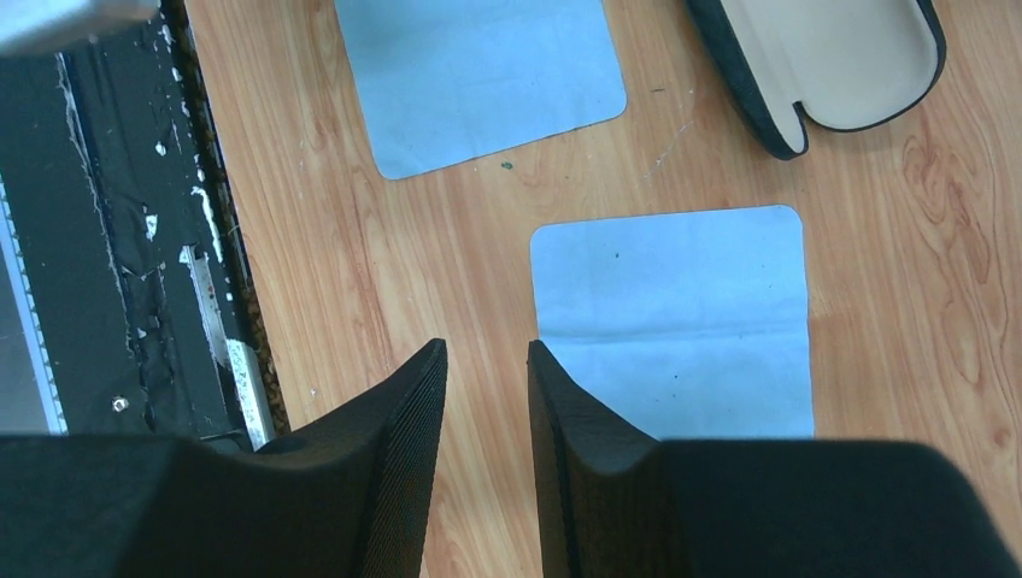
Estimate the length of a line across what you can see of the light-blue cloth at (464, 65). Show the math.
Actual span: about 13.8 cm
Opposite edges: (358, 92), (608, 29)
Apparent span = sqrt((608 - 358)^2 + (92 - 29)^2) = 258 px
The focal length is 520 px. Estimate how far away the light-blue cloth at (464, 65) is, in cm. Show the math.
Depth = focal length * actual span / apparent span = 520 * 13.8 / 258 = 27.8 cm
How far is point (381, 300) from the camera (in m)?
0.29
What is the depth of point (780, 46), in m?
0.26
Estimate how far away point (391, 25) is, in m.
0.28
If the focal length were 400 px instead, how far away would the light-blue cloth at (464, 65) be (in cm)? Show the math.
Depth = focal length * actual span / apparent span = 400 * 13.8 / 258 = 21.4 cm
